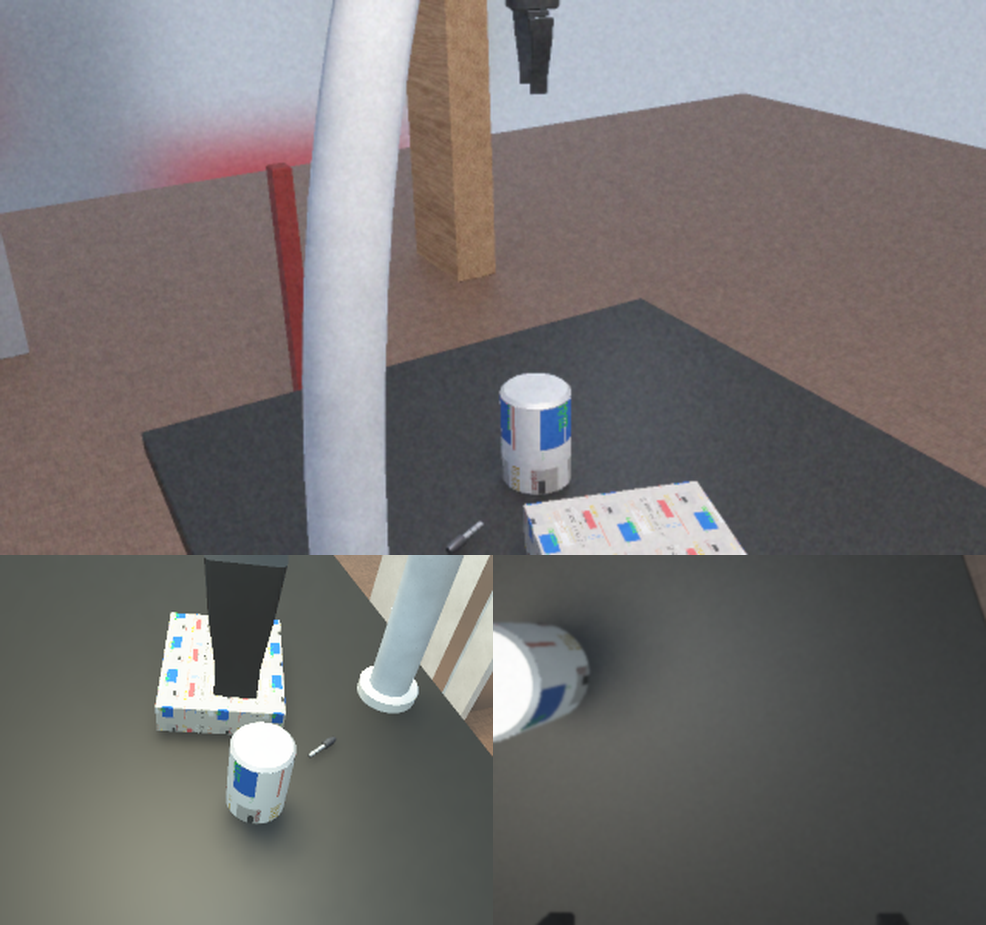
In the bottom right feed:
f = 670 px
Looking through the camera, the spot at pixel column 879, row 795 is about 52.2 centimetres away.
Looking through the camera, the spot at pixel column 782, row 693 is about 51.5 centimetres away.
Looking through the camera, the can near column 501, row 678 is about 41.6 centimetres away.
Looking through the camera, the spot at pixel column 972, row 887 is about 52.9 centimetres away.
